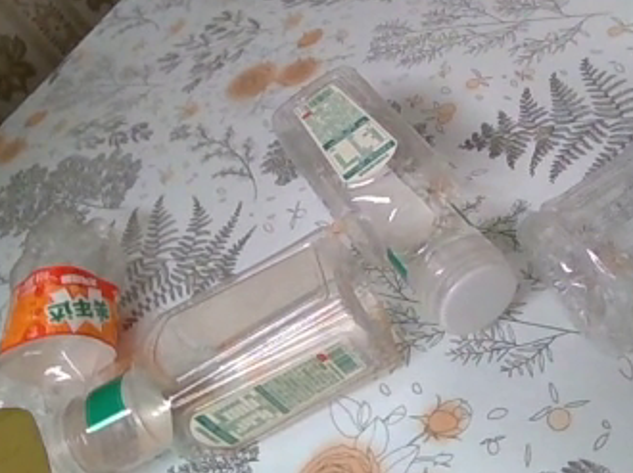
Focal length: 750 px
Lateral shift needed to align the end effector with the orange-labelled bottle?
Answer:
173 mm left.
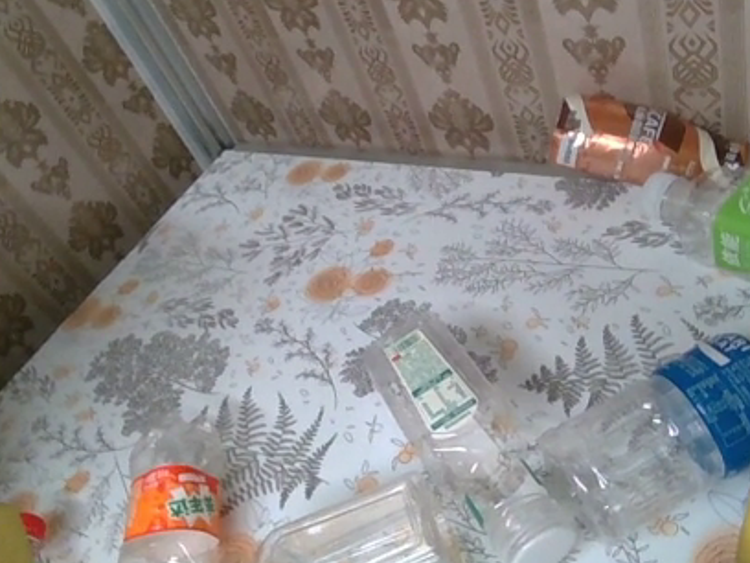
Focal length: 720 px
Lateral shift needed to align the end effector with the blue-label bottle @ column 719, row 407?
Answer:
167 mm right.
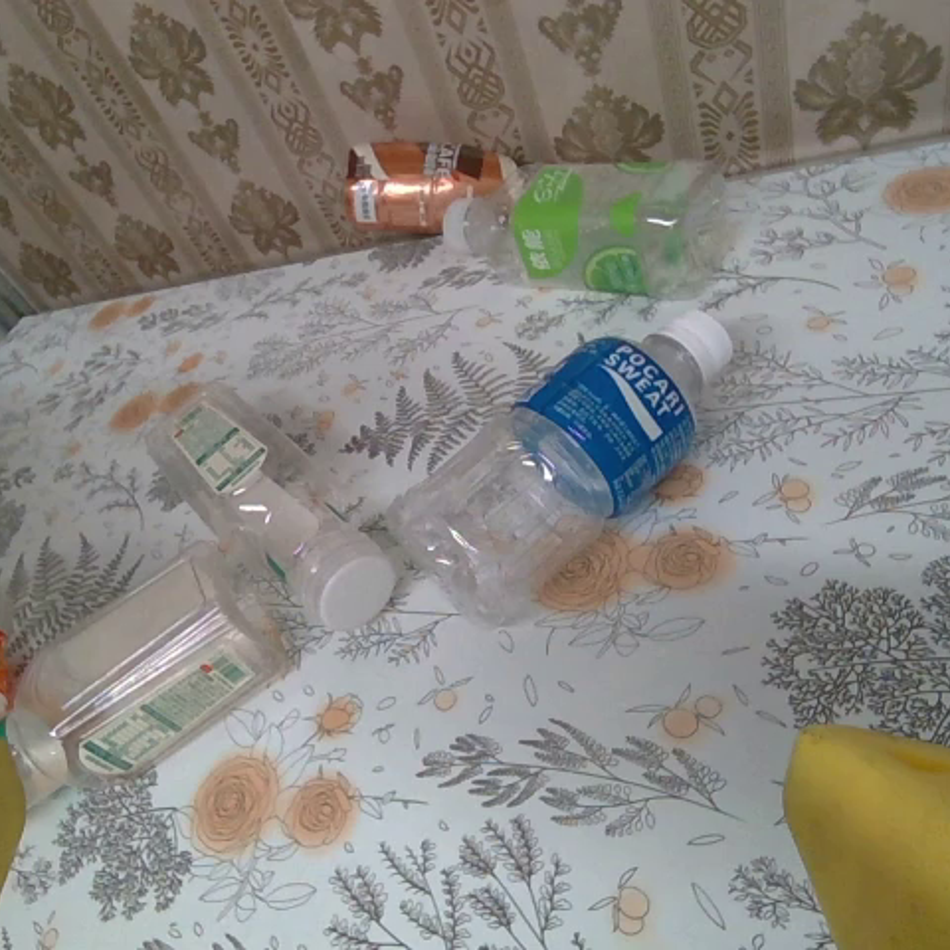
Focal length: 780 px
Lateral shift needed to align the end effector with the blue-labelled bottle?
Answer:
69 mm right.
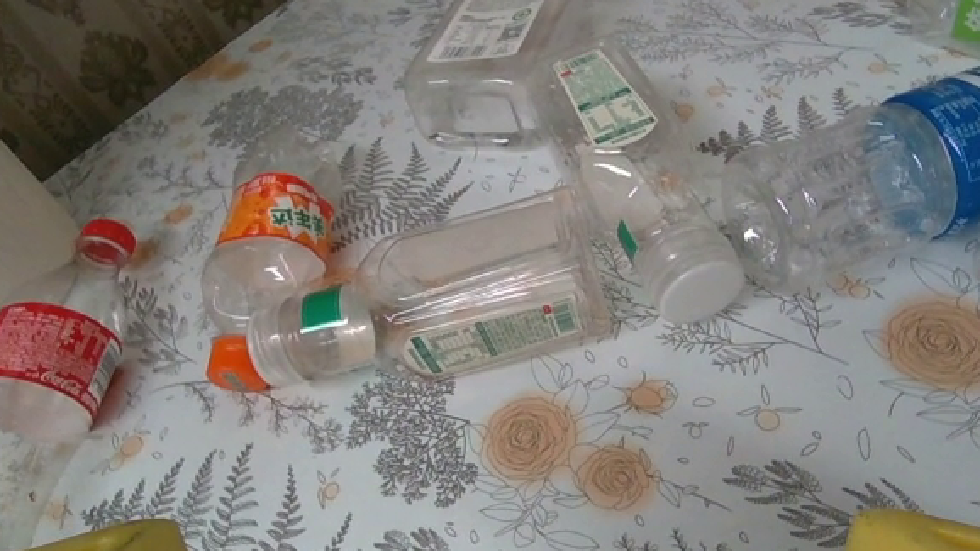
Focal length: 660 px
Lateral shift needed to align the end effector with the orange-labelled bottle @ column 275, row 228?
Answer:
120 mm left.
